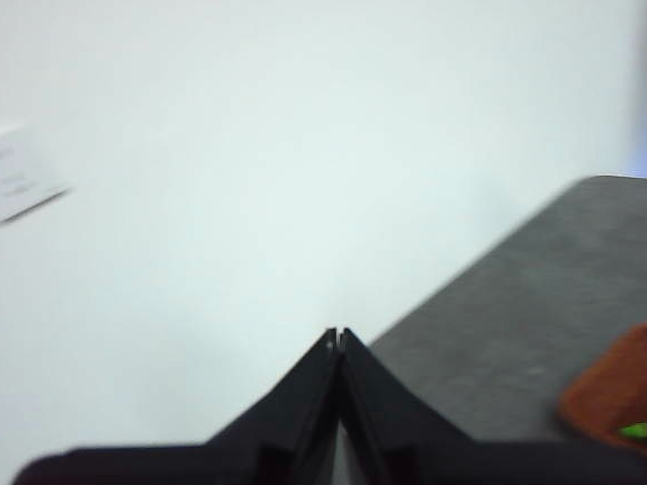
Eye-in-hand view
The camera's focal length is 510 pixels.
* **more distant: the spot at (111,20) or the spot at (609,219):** spot at (609,219)
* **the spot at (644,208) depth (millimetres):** 1010
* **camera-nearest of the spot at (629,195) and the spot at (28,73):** spot at (28,73)
